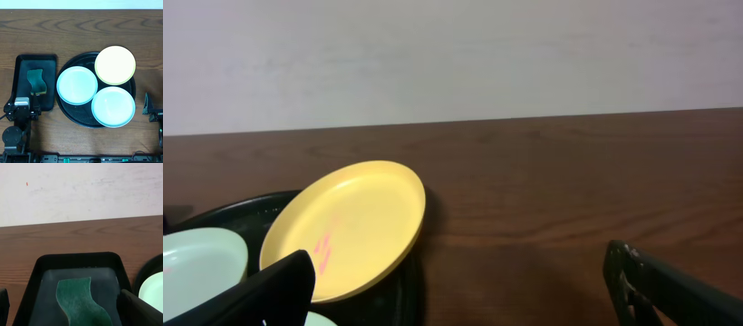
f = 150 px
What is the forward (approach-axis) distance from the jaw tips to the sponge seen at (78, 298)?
115 mm

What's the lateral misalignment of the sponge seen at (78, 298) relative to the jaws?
right 27 mm

